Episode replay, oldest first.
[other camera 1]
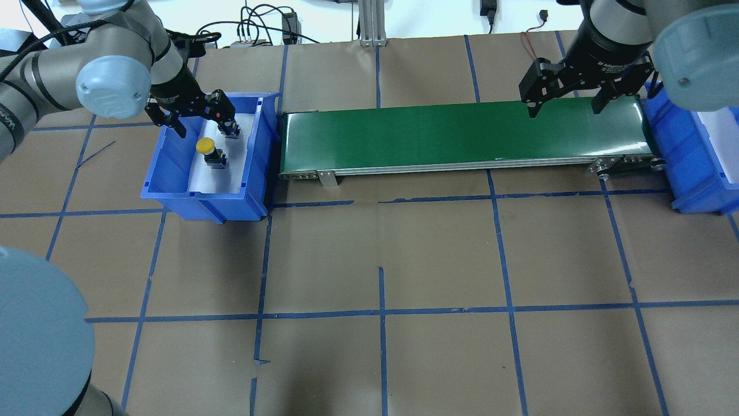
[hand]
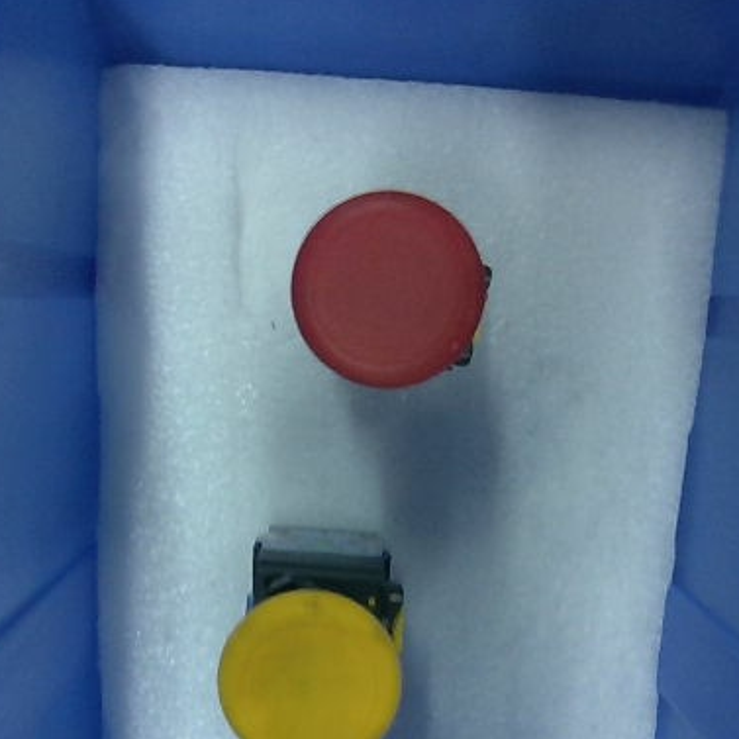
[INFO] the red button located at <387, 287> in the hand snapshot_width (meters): 0.04
